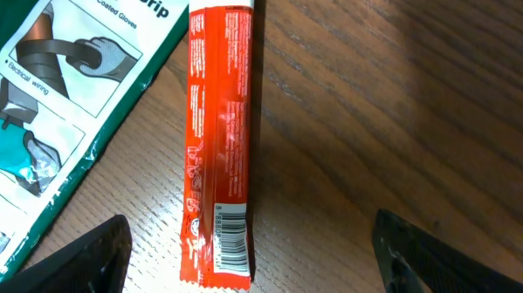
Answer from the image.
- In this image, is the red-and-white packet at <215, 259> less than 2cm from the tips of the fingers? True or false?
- false
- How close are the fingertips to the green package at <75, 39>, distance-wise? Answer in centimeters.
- Looks like 12cm.
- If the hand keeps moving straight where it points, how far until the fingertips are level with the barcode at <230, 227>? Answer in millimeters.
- Around 21mm forward.
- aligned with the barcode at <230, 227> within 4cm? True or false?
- true
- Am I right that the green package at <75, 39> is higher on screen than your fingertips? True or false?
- True.
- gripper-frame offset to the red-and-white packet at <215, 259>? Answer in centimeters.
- Shift 1cm left, 3cm down and 2cm forward.
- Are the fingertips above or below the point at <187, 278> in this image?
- In the image, the fingertips are above the point at <187, 278>.
